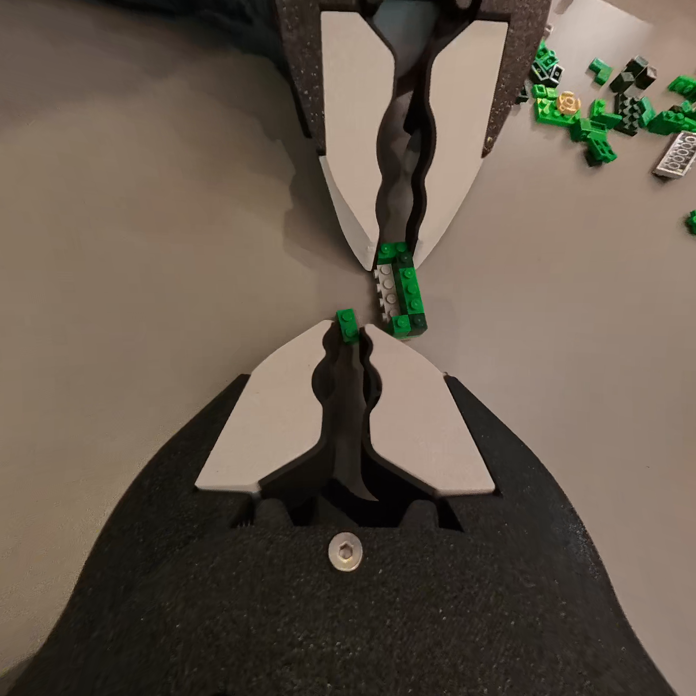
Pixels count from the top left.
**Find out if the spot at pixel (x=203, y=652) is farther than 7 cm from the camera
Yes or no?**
No.

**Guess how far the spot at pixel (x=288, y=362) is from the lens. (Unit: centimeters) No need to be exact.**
I'd say 10 cm.

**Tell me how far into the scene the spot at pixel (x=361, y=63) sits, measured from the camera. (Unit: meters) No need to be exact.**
I'd say 0.11 m.

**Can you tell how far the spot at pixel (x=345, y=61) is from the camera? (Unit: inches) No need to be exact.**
Looks like 4 in.

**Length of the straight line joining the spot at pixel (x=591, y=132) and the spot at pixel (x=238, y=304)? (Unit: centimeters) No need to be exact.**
The distance is about 26 cm.

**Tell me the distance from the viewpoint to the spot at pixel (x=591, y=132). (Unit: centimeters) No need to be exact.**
The spot at pixel (x=591, y=132) sits about 20 cm away.

